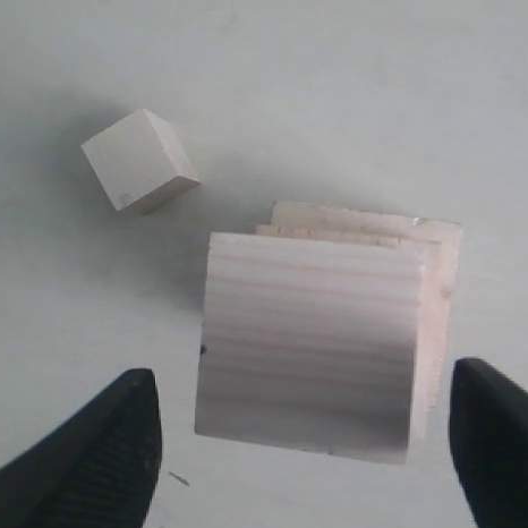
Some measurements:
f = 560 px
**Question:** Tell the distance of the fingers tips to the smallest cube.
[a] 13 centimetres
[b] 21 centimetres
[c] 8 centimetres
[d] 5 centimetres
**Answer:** [b]

